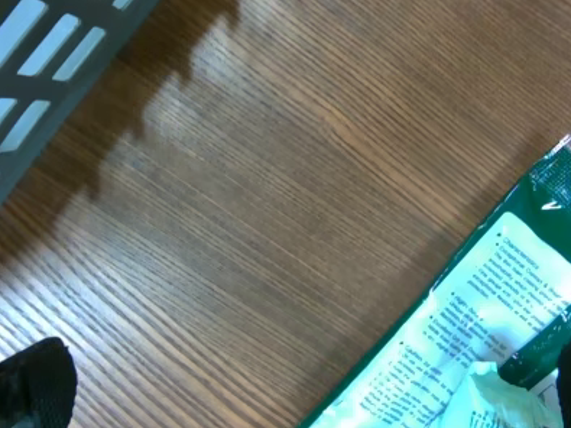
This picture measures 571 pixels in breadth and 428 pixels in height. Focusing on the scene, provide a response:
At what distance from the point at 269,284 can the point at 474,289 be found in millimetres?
101

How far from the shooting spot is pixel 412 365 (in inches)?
8.80

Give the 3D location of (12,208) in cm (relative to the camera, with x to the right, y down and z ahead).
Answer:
(-14.2, -0.3, 25.5)

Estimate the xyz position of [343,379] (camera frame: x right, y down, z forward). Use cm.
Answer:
(3.0, 8.6, 24.4)

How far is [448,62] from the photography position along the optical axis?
22.2 cm

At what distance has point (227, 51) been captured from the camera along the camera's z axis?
0.233 m

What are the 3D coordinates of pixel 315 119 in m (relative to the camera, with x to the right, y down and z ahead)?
(0.015, -0.047, 0.232)

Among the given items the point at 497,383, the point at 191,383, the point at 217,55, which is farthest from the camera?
the point at 191,383

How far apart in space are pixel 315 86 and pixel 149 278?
0.429 ft

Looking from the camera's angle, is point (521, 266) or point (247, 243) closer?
point (521, 266)

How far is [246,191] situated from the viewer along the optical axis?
240 millimetres

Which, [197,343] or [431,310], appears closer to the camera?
[431,310]

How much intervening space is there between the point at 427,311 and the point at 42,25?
7.56 inches

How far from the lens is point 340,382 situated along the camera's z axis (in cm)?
24.5

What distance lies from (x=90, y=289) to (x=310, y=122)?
0.145m

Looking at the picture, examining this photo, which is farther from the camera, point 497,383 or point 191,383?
point 191,383

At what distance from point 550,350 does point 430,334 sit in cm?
5.8

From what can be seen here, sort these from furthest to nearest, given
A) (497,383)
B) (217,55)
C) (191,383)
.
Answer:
(191,383), (217,55), (497,383)

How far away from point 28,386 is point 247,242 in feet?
0.531

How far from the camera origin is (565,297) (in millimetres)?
211

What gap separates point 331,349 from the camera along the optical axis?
0.801 ft

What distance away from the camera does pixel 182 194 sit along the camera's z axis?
244 millimetres

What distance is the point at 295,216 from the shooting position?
0.782 feet
